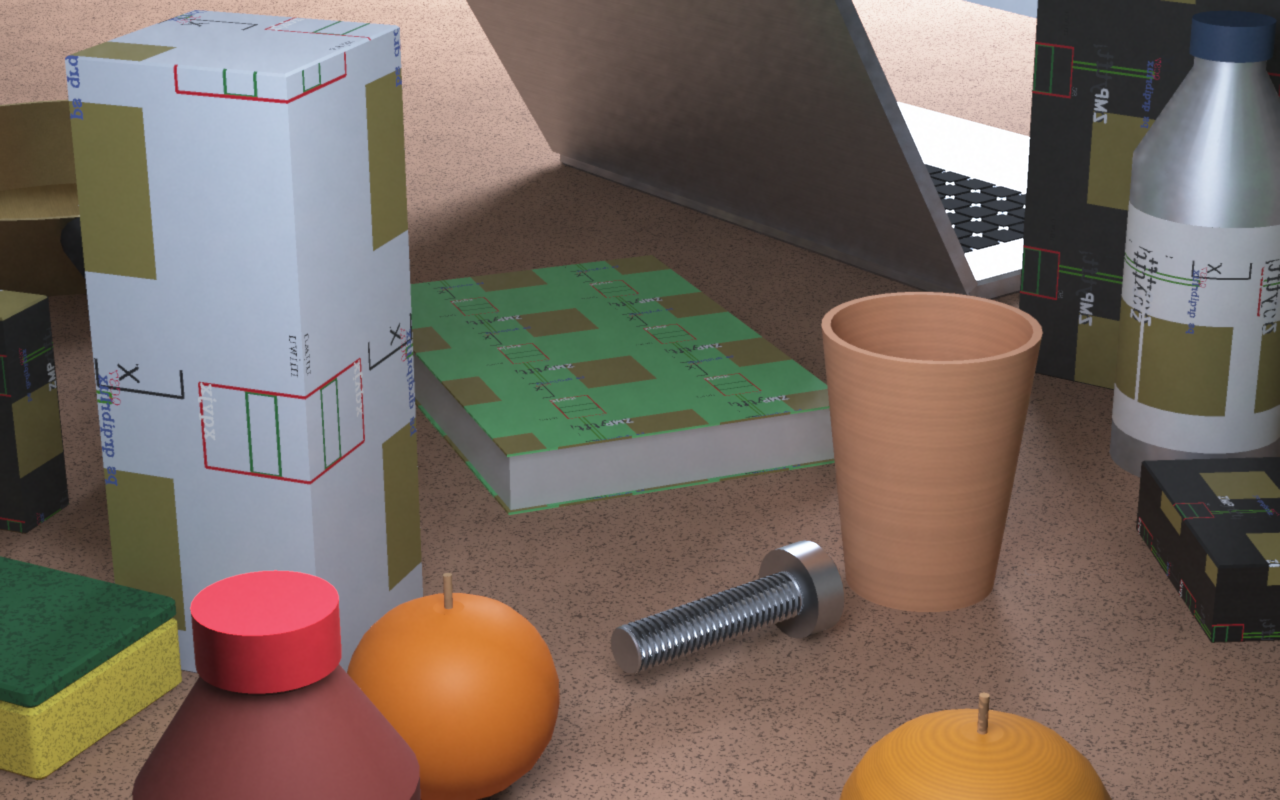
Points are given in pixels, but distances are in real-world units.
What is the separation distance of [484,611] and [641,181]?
629 mm

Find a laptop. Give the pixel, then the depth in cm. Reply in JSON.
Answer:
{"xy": [770, 131], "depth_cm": 108.1}

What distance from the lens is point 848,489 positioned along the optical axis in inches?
29.86

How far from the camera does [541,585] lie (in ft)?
2.563

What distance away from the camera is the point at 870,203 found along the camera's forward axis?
41.71 inches

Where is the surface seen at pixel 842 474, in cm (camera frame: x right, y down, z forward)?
(6.8, 2.5, 76.0)

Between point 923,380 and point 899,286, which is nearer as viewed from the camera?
point 923,380

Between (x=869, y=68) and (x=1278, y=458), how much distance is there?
0.869 ft

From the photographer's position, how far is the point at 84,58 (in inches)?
25.86

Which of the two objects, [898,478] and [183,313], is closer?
[183,313]

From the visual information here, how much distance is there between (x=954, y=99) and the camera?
1.447 meters

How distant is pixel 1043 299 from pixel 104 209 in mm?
442

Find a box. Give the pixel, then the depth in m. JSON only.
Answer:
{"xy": [251, 306], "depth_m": 0.665}

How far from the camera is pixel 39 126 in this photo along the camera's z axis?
1252 millimetres

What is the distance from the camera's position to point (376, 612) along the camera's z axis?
73.5 cm

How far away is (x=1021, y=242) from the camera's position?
3.659ft

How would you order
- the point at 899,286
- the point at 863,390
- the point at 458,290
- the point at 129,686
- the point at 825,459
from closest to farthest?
the point at 129,686 → the point at 863,390 → the point at 825,459 → the point at 458,290 → the point at 899,286

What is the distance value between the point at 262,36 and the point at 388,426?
0.131m

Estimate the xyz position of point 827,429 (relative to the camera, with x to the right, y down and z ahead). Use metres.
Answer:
(0.073, 0.012, 0.879)
